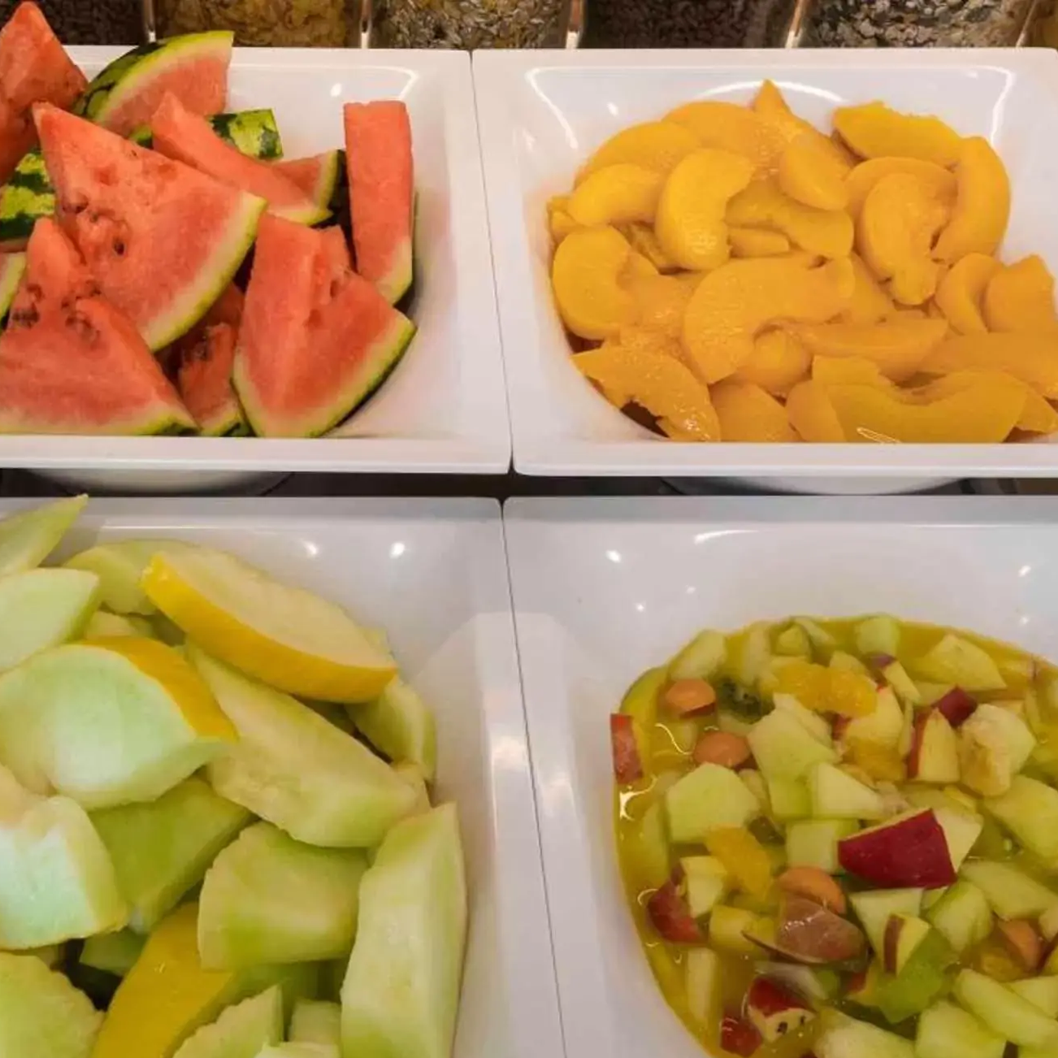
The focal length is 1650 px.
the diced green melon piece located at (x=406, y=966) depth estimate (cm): 42.9
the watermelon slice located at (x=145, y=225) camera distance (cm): 57.2
